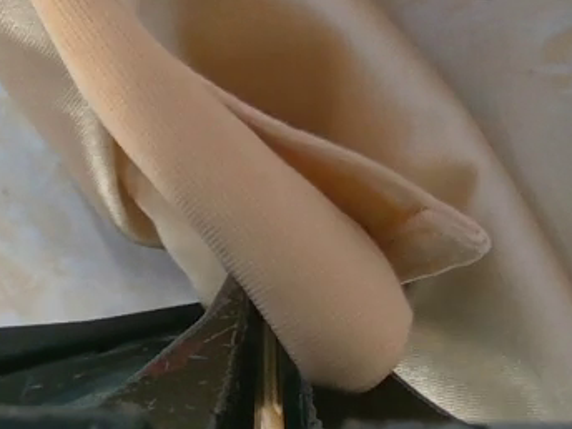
Distance from camera: which is greater, the point at x=361, y=323 or the napkin at x=256, y=100?

the napkin at x=256, y=100

Please give distance of the point at x=361, y=323 from the napkin at x=256, y=100. (Unit: centimetres)

4.4 centimetres

I need to know if the point at x=439, y=145 is closer than 5 centimetres to the camera. Yes or no?

no

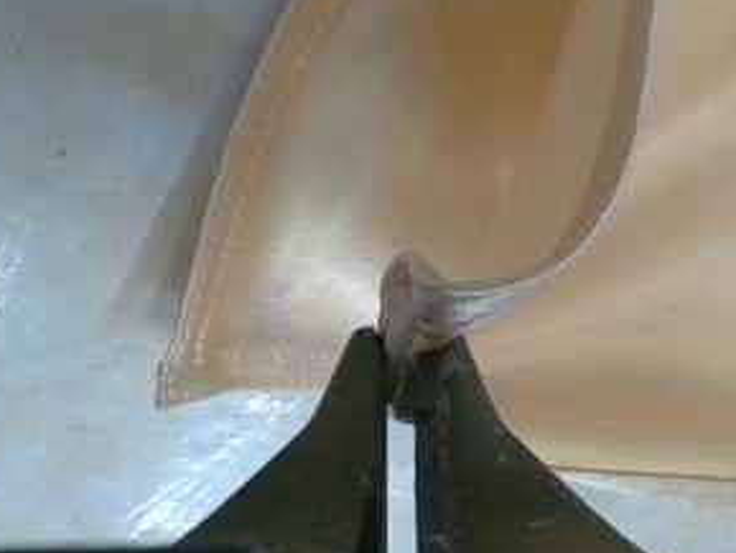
Distance from camera: which is greater, the table at x=52, y=396 or the point at x=678, y=368?

the point at x=678, y=368

Please give distance of the table at x=52, y=396 from the point at x=154, y=200. (Unit: centimetres)

4.3 centimetres

I need to know if the point at x=154, y=200 is closer than 6.8 centimetres to the camera. Yes or no?

no

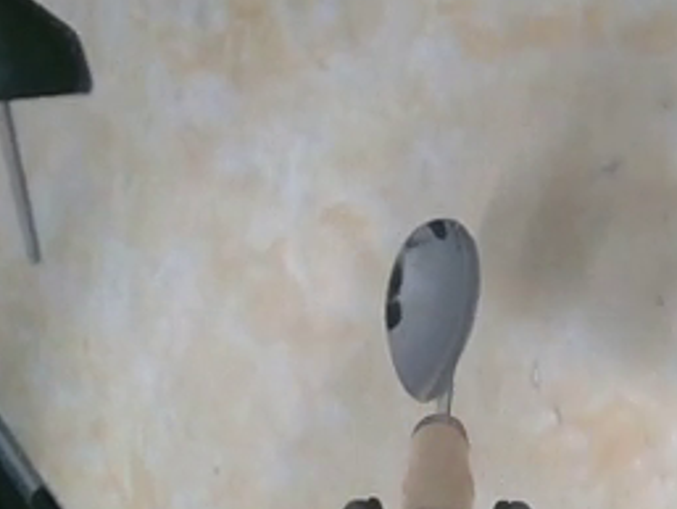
Distance from camera: which is greater, the spoon at x=433, y=307 or the point at x=109, y=56?

the point at x=109, y=56

Please give distance of the point at x=19, y=359 from the spoon at x=433, y=307. (Unit: centimetres)

32.7 centimetres

I need to know if the point at x=180, y=220 is closer than 22 centimetres to the camera. Yes or no?

no

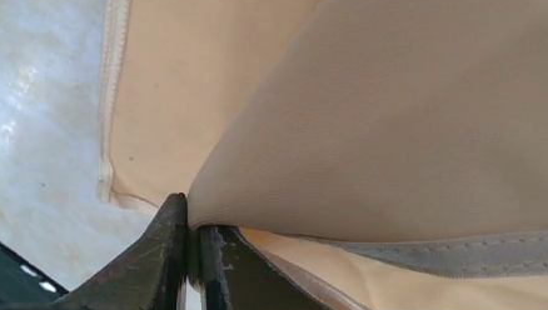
Distance from camera: which is greater, the point at x=120, y=78 or the point at x=413, y=68?

the point at x=120, y=78

Please give distance of the cloth at x=428, y=98 from the point at x=388, y=99. (Unit: centimetres)

1.4 centimetres

I need to know if the cloth at x=428, y=98 is closer than 7 centimetres to the camera. Yes or no?

no

